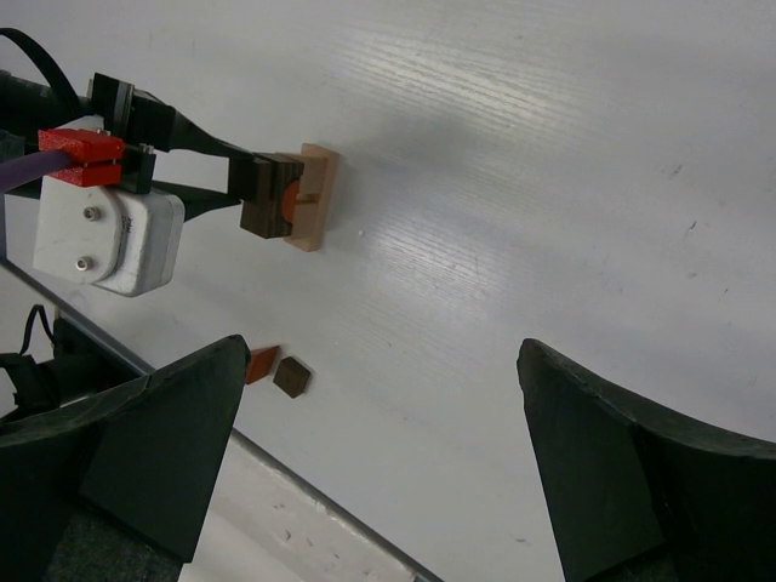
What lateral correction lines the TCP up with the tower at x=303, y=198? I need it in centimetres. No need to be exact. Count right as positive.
-7

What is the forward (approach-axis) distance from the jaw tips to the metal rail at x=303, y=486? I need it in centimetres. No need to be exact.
8

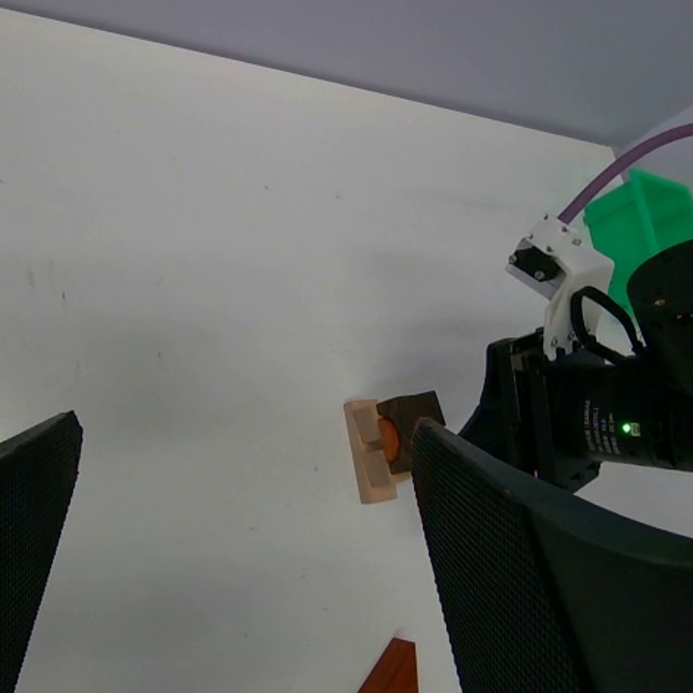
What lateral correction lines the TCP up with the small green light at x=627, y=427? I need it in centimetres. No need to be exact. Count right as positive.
+19

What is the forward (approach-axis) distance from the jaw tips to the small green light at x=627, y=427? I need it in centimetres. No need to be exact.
8

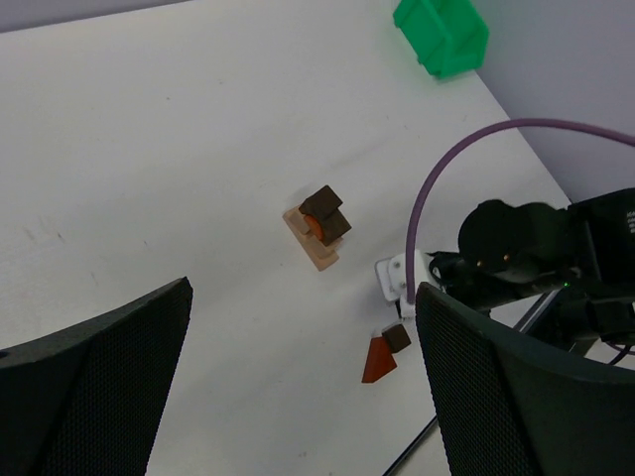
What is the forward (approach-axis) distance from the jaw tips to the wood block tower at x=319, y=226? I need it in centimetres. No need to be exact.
23

